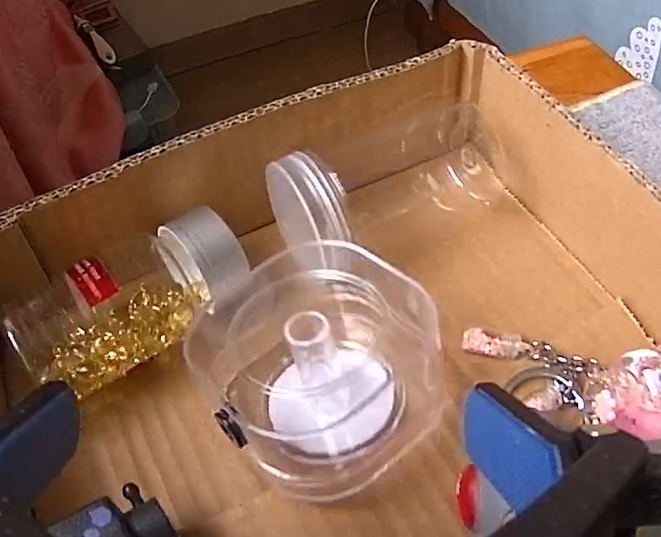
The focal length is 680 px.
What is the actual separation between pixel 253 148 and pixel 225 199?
0.083 ft

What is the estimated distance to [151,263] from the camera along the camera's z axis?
243mm

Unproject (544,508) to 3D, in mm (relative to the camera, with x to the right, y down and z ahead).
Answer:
(27, 30, 78)

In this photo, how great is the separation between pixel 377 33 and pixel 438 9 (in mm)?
200

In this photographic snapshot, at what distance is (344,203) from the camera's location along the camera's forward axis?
0.242 m

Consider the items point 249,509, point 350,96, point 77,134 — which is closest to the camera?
point 249,509

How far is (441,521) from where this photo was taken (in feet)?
0.708

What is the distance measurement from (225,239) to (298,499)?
9.7 cm

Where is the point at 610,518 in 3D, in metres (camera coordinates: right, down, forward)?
(0.037, 0.033, 0.080)

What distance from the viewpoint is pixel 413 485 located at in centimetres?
22.5

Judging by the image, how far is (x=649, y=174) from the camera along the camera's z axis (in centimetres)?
33.2

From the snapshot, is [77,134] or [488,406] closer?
[488,406]

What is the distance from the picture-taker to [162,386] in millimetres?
252

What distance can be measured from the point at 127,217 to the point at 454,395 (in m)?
0.144

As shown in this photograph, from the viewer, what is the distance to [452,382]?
251 mm

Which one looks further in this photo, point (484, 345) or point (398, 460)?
point (484, 345)

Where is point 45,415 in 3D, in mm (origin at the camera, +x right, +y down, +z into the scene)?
(-54, 29, 119)

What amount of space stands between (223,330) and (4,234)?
0.298 ft

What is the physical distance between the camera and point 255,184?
0.923 feet

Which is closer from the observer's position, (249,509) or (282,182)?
(249,509)

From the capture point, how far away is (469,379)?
251 millimetres

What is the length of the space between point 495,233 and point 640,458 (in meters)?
0.211

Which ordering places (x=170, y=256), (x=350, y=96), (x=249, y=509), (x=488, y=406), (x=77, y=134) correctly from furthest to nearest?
1. (x=77, y=134)
2. (x=350, y=96)
3. (x=170, y=256)
4. (x=249, y=509)
5. (x=488, y=406)
